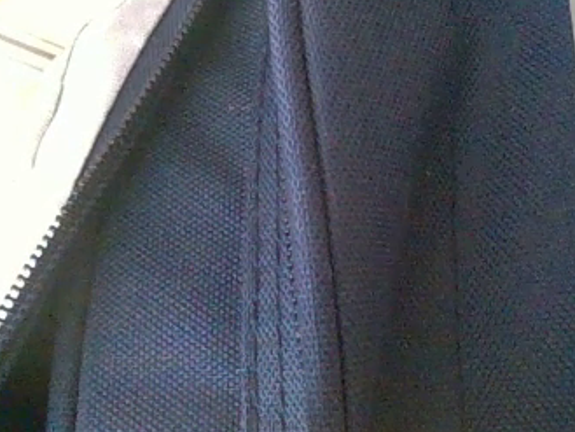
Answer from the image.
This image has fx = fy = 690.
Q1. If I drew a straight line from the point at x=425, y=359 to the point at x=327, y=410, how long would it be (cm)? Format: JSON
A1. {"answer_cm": 2.8}

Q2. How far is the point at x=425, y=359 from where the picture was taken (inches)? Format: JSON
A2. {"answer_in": 4.3}

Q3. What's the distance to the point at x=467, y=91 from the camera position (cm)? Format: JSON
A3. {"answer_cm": 12.3}

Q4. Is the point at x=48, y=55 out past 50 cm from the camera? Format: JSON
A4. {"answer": true}

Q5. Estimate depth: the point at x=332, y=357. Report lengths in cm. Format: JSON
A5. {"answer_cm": 8.8}

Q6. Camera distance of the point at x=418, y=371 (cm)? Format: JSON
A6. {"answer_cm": 10.8}

